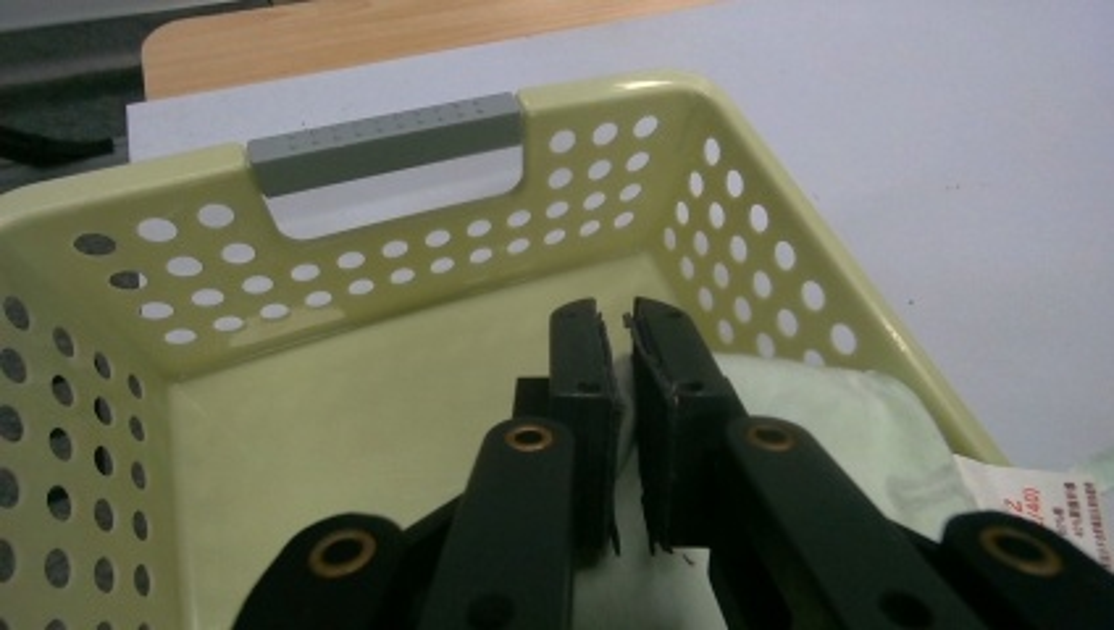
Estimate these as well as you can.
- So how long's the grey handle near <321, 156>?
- 75 mm
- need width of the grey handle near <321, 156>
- 15 mm
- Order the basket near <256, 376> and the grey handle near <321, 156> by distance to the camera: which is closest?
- The grey handle
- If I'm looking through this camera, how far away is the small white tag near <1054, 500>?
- 107 mm
